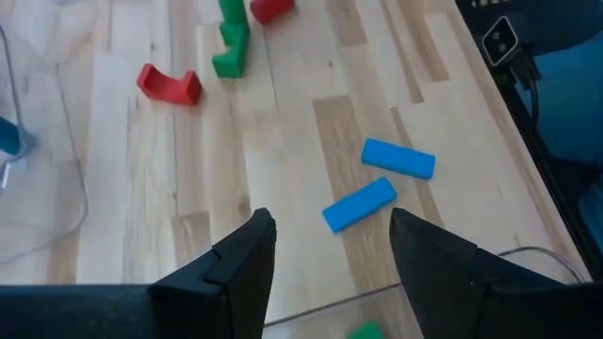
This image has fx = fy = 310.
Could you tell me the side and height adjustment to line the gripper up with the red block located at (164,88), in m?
left by 0.177 m and up by 0.026 m
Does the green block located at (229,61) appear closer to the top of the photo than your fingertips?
yes
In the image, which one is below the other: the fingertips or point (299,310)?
point (299,310)
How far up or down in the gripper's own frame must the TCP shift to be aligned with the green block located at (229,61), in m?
up by 0.056 m
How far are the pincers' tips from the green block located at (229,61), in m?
0.297 m
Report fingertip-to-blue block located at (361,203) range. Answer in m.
0.203 m
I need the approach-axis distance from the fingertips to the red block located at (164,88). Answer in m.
0.274 m
